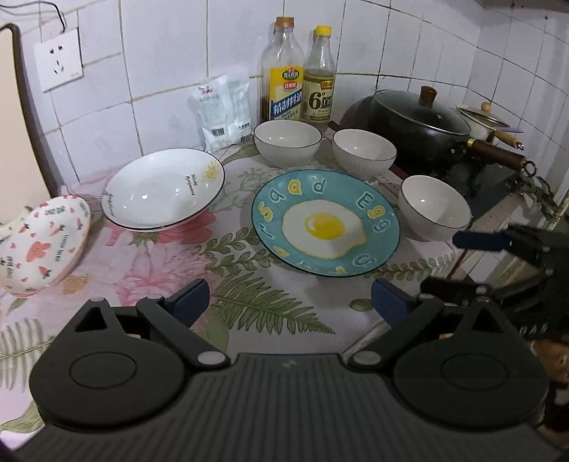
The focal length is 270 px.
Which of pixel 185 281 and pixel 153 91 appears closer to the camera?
pixel 185 281

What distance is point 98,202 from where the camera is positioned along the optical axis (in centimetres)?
37.1

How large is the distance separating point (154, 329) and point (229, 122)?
0.457 m

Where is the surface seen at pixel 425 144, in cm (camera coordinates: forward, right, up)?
(46.7, 27.8, 15.2)

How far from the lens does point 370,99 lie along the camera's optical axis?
65.7 cm

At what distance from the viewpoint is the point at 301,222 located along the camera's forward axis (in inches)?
14.22

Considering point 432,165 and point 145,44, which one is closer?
point 145,44

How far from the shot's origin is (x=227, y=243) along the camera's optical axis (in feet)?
1.096

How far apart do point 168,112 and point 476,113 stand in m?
0.886

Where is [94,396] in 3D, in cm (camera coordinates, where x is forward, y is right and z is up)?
(3.7, -4.3, -3.9)

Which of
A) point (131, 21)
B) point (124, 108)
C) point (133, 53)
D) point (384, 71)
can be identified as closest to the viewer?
point (131, 21)

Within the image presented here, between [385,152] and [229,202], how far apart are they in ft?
0.976

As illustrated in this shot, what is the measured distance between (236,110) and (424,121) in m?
0.370

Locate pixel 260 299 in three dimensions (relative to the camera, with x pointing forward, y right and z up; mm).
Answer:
(281, -28, -86)

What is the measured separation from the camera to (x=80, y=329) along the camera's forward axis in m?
0.063

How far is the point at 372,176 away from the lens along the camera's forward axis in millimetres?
441

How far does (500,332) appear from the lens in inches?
2.38

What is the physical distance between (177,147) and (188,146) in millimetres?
23

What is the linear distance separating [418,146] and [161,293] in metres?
0.514

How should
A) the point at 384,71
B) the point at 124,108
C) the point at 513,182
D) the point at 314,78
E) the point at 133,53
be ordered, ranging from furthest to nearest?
the point at 513,182 > the point at 384,71 > the point at 314,78 > the point at 124,108 > the point at 133,53

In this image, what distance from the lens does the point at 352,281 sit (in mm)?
305

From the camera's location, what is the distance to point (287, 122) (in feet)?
1.595

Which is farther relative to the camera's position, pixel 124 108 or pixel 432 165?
pixel 432 165
